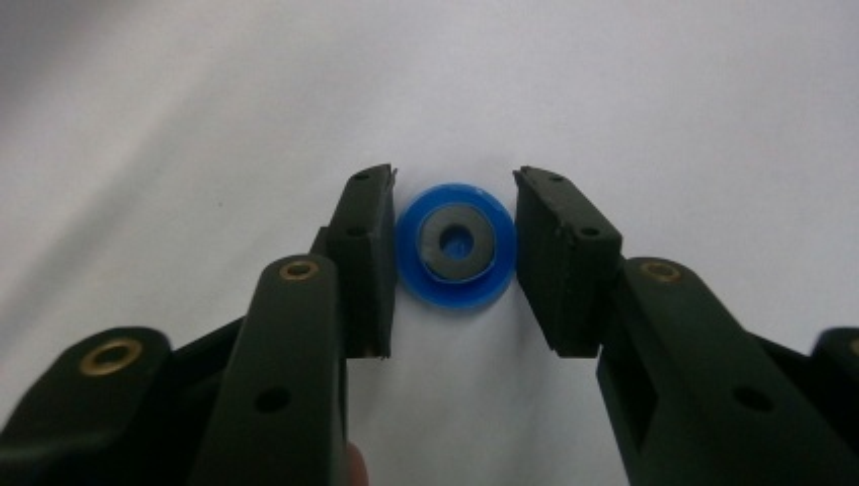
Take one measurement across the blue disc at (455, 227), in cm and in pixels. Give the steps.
Actual size ≈ 2.9 cm
Endpoints: (455, 185), (455, 306)
Size in the image = 306 − 185 = 121 px
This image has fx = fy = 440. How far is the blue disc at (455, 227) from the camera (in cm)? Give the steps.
Depth = focal length × actual size ÷ size in the image = 440 × 2.9 ÷ 121 = 10.5 cm
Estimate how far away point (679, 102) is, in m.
0.121
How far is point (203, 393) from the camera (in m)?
0.066
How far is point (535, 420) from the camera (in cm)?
10.5
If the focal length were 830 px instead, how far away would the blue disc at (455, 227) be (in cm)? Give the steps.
Depth = focal length × actual size ÷ size in the image = 830 × 2.9 ÷ 121 = 19.9 cm
